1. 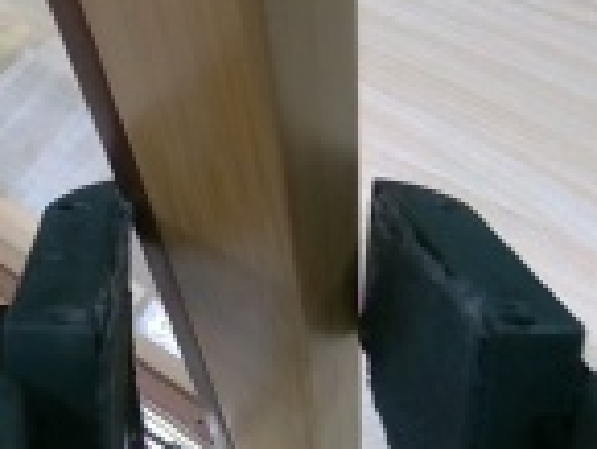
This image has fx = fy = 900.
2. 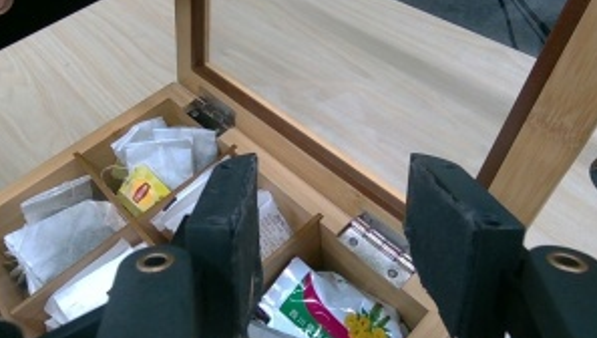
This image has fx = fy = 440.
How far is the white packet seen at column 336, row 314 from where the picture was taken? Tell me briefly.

206 mm.

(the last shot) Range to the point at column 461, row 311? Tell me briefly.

Roughly 75 mm.

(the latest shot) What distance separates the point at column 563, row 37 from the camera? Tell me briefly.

Looks like 126 mm.

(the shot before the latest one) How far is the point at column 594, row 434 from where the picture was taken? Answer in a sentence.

It's roughly 72 mm from the lens.

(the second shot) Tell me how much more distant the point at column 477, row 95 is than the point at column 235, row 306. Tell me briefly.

About 296 mm.

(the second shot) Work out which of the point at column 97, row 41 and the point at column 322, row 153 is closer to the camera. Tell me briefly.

Going with the point at column 322, row 153.

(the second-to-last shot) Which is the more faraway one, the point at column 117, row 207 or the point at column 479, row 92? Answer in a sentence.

I think the point at column 479, row 92.

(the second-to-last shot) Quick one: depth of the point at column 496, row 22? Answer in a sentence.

It's roughly 375 mm from the lens.

